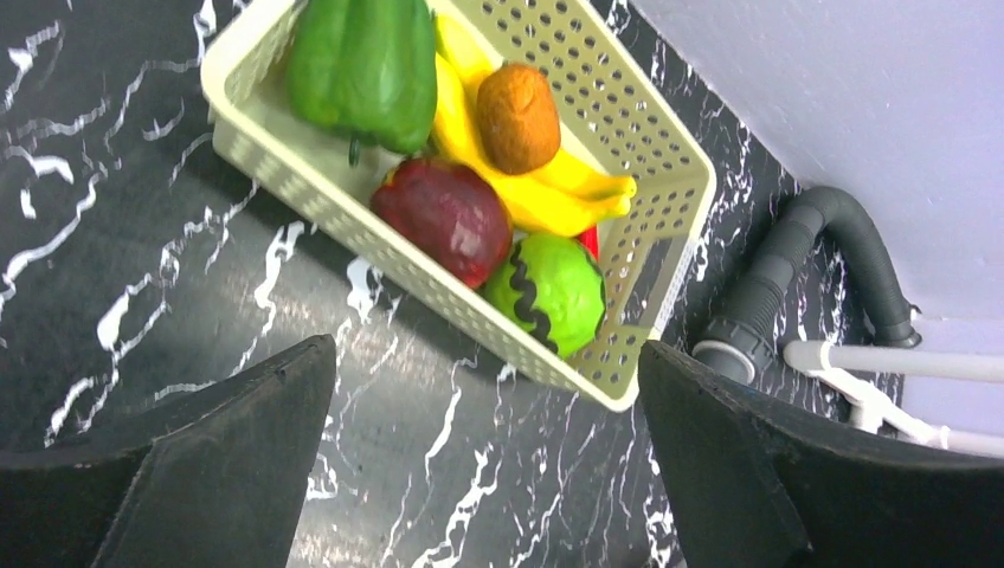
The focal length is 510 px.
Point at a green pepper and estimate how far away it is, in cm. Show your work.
Pixel: (360, 71)
Opposite edges: (287, 82), (435, 82)
Size in pixels = 435 − 287 = 148 px
Physical size ≈ 7.7 cm
Depth = focal length × physical size / size in pixels = 510 × 7.7 / 148 = 26.5 cm
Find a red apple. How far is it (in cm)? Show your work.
Pixel: (433, 200)
Opposite edges: (394, 168), (506, 257)
Size in pixels = √((506 − 394)² + (257 − 168)²) = 143 px
Physical size ≈ 8.2 cm
Depth = focal length × physical size / size in pixels = 510 × 8.2 / 143 = 29.2 cm
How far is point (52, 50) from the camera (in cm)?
24.3
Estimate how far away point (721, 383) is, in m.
0.107
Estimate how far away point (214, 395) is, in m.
0.098
